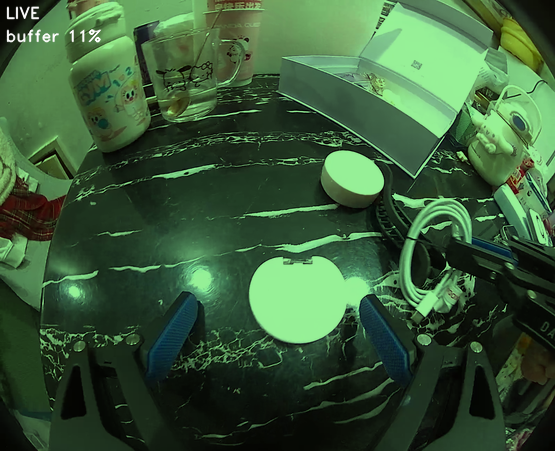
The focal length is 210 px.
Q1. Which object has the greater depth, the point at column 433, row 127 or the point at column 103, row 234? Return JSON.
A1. {"value": "point at column 433, row 127"}

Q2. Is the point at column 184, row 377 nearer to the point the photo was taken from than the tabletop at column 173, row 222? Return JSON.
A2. {"value": true}

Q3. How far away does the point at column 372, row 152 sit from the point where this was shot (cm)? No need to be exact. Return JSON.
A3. {"value_cm": 20}

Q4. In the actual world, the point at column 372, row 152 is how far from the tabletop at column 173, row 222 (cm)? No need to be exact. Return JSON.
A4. {"value_cm": 21}

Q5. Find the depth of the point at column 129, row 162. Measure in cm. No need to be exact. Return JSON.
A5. {"value_cm": 17}

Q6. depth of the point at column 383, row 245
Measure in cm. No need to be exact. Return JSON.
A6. {"value_cm": 15}

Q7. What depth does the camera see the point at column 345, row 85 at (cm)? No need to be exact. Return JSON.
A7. {"value_cm": 18}

